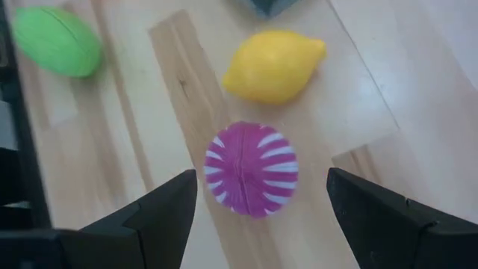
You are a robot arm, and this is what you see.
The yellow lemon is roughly 2 inches across.
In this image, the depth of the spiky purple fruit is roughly 5 inches.
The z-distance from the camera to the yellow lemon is 5 inches.
